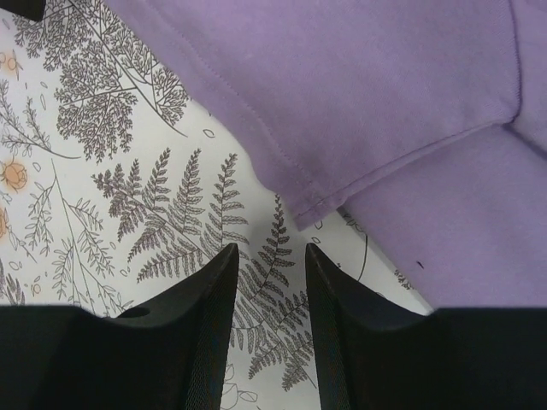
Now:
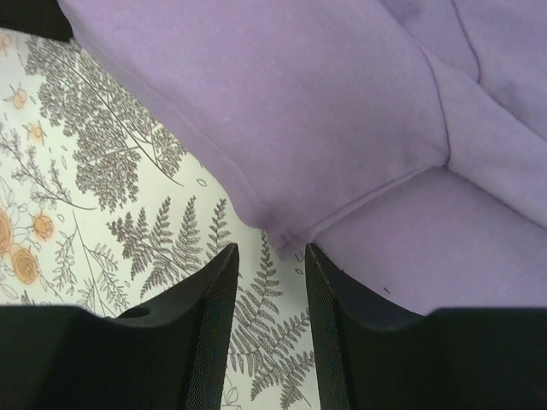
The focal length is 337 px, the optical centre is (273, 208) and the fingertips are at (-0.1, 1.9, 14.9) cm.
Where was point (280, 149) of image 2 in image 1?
[313, 95]
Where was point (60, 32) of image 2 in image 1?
out of view
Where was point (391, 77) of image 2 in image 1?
[458, 12]
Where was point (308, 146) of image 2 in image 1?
[348, 93]
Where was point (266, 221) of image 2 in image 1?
[288, 180]
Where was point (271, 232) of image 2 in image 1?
[292, 194]
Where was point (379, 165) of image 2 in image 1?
[432, 118]
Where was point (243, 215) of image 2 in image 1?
[260, 173]
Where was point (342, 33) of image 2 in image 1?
out of view
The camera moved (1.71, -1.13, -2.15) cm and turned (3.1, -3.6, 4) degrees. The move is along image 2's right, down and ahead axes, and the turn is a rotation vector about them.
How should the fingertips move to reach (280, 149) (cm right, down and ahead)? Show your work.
Match in image 1: (313, 95)
Lens distortion: small
Corrected for the turn = (313, 95) rotated by (-3.1, 3.6, -4) degrees = (326, 111)
Parallax in x = 326 - 280 = 46 px
Pixels from centre = 326 - 273 = 53 px
Depth = (focal length · move right - pixels from centre · move ahead) / parallax = (337 · 1.71 - 53 · (-2.15)) / 46 = (576.27 - (-113.95)) / 46 = 690.22 / 46 = 15.0 cm
Right of the camera = (x - centre x) · depth / focal length = (280 - 273) · 15.0 / 337 = 0.3 cm
Down from the camera = (y - centre y) · depth / focal length = (149 - 208) · 15.0 / 337 = -2.6 cm
Offset = (right, down, depth) - fingertips = (0.3, -2.6, 15.0) - (-0.1, 1.9, 14.9) = (0.4, -4.5, 0.1) cm
Between the fingers? no
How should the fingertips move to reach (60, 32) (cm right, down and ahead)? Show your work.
Match in image 1: out of view, so can't triangulate
Depth ≈ 19.3 cm
Right of the camera ≈ -12.4 cm
Down from the camera ≈ -10.3 cm
Offset = (right, down, depth) - fingertips = (-12.4, -10.3, 19.3) - (-0.1, 1.9, 14.9) = (-12.3, -12.2, 4.4) cm
Between the fingers? no
